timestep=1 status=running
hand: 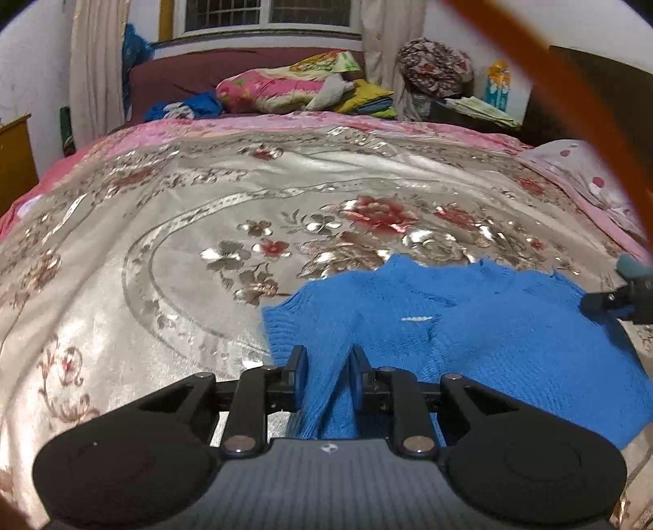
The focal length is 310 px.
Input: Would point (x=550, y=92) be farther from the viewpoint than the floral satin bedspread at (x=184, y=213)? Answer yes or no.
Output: Yes
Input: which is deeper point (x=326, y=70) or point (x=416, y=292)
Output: Point (x=326, y=70)
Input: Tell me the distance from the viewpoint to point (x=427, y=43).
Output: Roughly 136.6 cm
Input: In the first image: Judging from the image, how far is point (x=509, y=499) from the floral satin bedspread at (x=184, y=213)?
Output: Roughly 40.7 cm
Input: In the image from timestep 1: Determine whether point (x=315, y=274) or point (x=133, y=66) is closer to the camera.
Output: Point (x=315, y=274)
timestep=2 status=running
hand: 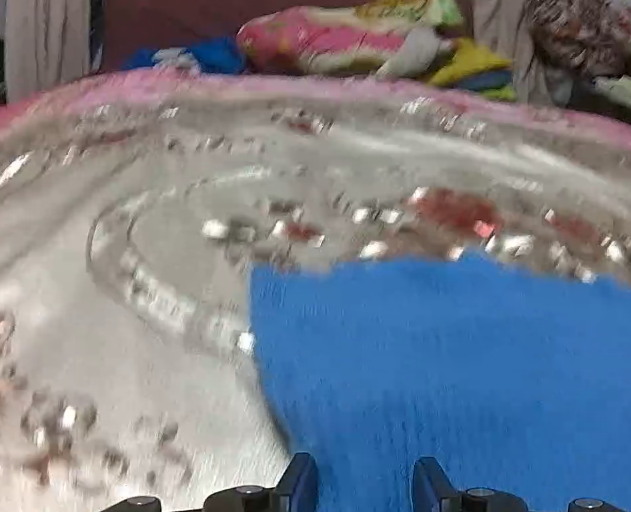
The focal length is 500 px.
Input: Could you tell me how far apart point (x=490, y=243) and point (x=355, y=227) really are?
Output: Roughly 11.6 cm
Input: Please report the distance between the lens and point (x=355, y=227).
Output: Roughly 41.0 cm
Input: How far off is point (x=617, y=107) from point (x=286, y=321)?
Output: Roughly 167.2 cm
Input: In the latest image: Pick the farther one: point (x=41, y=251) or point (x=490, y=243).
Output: Point (x=490, y=243)
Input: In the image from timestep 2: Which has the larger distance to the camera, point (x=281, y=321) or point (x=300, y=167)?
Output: Point (x=300, y=167)
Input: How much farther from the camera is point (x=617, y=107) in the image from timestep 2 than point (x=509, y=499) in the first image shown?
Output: 139.3 cm
